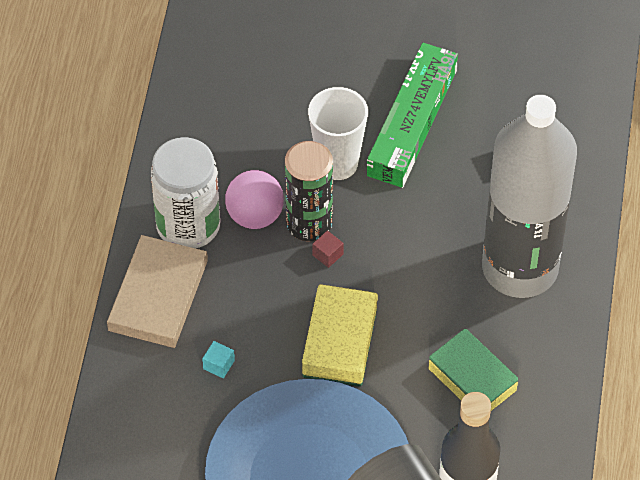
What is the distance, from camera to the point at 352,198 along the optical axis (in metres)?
2.86

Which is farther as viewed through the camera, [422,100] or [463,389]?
[422,100]

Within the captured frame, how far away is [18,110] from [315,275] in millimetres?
1129

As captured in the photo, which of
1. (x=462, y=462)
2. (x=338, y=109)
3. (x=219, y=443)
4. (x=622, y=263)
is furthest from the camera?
(x=622, y=263)

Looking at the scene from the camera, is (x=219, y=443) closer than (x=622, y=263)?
Yes

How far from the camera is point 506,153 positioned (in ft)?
8.50

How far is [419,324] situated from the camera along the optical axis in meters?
2.77

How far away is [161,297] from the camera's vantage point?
276.1 centimetres

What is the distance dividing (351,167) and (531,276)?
258 mm

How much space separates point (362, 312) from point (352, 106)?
9.87 inches

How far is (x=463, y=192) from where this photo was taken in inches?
112.66

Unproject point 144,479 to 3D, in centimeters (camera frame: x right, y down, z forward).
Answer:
(-19.0, 25.9, 266.4)

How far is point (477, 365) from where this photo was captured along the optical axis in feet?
8.88

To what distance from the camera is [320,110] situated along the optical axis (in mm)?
2827

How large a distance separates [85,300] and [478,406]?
4.191 feet

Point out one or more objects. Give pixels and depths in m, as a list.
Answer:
- sponge (339, 335): 2.720 m
- can (308, 190): 2.731 m

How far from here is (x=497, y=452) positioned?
2519 millimetres

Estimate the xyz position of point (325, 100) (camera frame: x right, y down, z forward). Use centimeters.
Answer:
(0.6, -16.0, 282.0)
